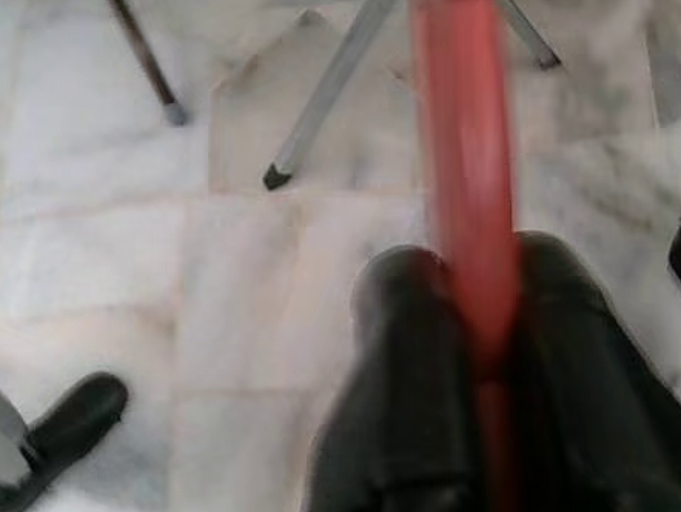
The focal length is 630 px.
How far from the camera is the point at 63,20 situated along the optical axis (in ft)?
3.155

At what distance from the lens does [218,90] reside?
903mm

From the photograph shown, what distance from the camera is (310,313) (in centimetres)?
77.1

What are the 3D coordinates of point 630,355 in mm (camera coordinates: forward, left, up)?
(68, -33, -11)

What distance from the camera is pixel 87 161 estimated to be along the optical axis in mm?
873

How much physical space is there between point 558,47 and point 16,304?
0.818 metres

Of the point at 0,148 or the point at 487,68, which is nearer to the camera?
the point at 487,68

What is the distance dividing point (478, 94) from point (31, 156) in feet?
3.026

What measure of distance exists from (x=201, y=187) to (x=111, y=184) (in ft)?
0.394

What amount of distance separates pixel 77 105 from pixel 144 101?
0.303ft

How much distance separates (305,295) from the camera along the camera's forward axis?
780 mm

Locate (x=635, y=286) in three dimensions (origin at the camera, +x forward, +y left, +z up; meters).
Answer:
(0.777, -0.379, -0.038)

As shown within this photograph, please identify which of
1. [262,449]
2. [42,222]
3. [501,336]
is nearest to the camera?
[501,336]

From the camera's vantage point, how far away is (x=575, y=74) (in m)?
0.893

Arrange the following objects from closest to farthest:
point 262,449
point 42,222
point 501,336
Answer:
point 501,336
point 262,449
point 42,222

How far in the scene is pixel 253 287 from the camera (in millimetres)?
788

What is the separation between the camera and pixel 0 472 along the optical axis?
0.493 metres

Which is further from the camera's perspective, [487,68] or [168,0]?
[168,0]

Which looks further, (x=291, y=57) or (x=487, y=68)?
(x=291, y=57)

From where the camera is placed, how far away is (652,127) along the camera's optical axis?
858mm

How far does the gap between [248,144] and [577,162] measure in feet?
1.470

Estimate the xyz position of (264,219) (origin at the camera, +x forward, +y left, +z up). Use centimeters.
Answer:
(82.4, 9.8, 4.7)

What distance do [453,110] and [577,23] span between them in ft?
3.179
